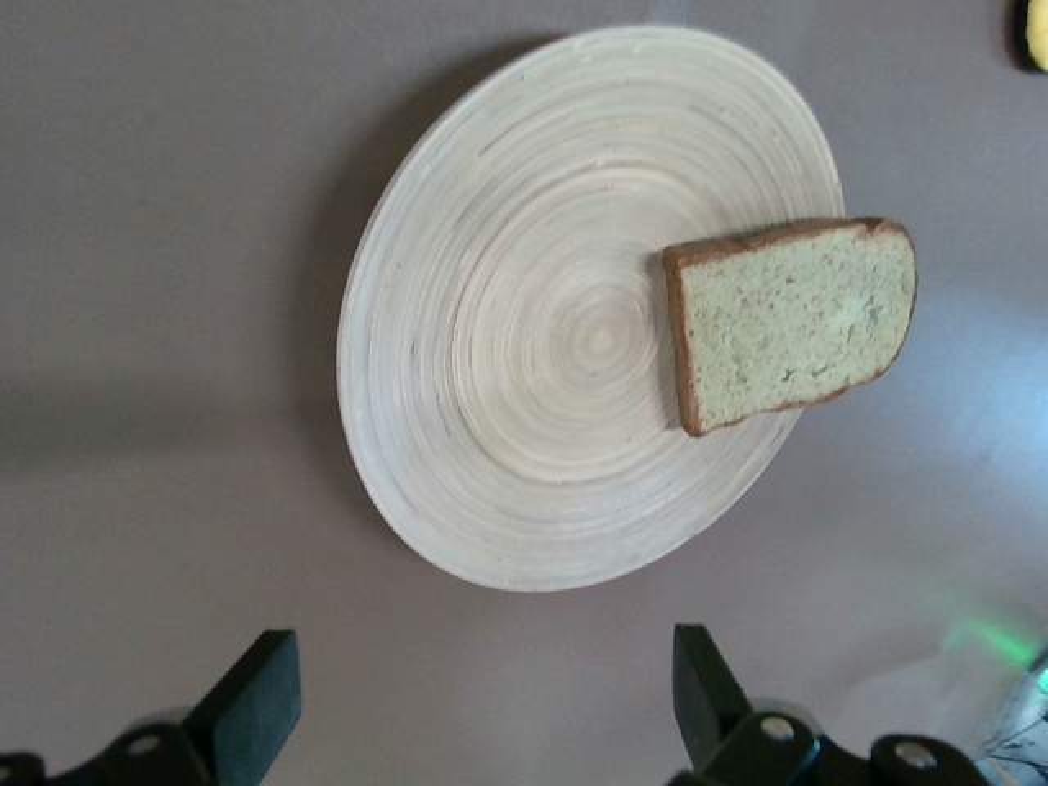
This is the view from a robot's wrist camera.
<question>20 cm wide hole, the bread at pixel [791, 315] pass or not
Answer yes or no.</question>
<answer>Yes.</answer>
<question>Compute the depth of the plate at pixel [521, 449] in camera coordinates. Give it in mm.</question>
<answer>355 mm.</answer>
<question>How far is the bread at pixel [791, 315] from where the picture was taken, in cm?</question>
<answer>36 cm.</answer>
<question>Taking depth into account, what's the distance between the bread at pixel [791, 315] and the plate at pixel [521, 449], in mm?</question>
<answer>171 mm.</answer>
